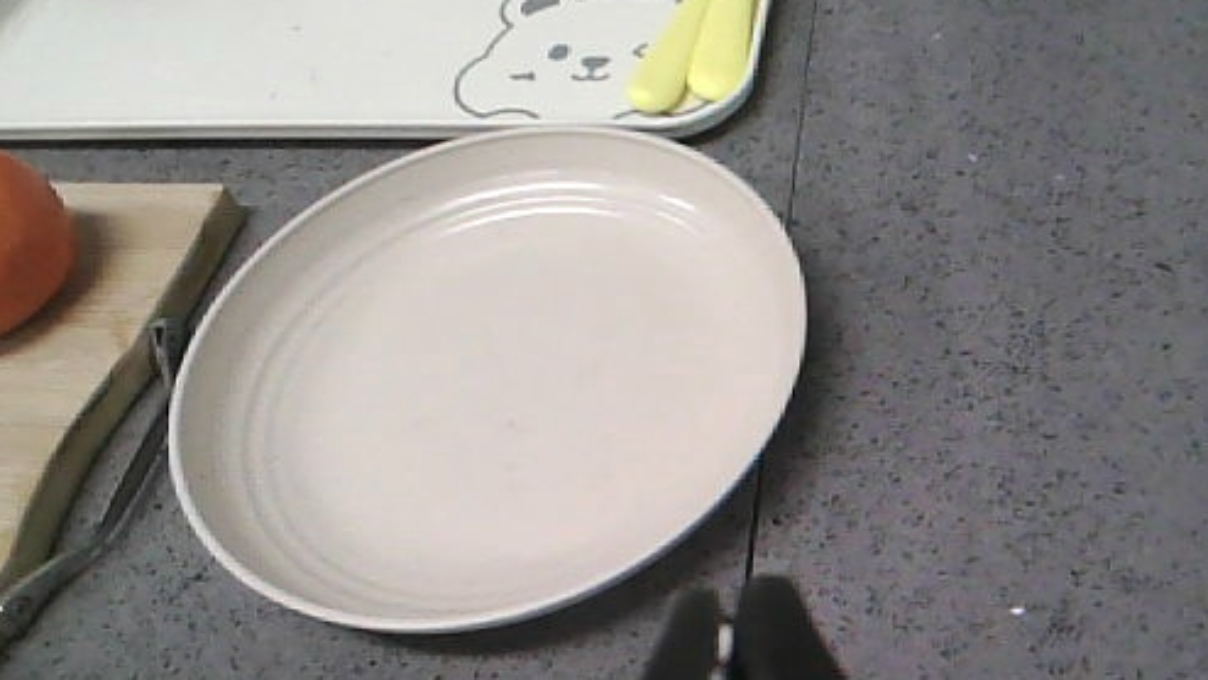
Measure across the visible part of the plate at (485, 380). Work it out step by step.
Real size ≈ 19.3 cm
Opposite edges: (195, 525), (783, 231)
Size in pixels = √((783 - 195)² + (525 - 231)²) = 657 px
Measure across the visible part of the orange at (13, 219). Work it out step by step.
Real size ≈ 5.8 cm
Opposite edges: (13, 157), (13, 328)
Size in pixels = 328 - 157 = 171 px
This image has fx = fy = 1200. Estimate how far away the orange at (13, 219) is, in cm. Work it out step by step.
Depth = focal length × real size / size in pixels = 1200 × 5.8 / 171 = 40.7 cm
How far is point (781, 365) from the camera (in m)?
0.354
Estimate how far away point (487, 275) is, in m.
0.425
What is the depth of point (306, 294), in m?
0.419
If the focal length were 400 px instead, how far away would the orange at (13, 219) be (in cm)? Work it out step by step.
Depth = focal length × real size / size in pixels = 400 × 5.8 / 171 = 13.6 cm
